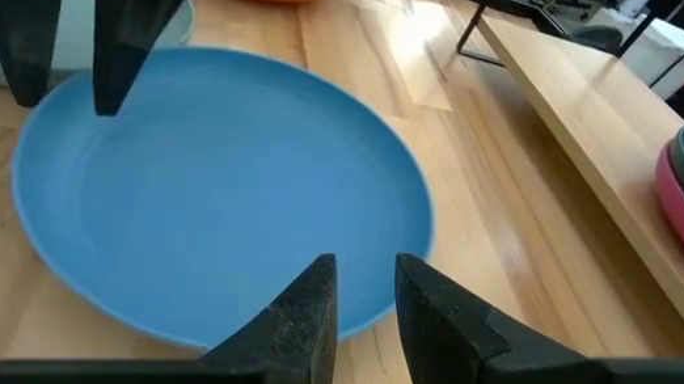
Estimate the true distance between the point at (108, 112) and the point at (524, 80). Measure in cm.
Roughly 33.6cm.
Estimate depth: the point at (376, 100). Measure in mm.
Roughly 357mm.
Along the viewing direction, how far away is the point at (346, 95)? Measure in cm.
Roughly 28.4cm.
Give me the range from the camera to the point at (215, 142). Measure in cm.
Roughly 25.0cm.
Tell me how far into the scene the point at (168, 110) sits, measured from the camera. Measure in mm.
Roughly 247mm.
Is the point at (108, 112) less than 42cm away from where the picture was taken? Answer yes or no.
Yes.
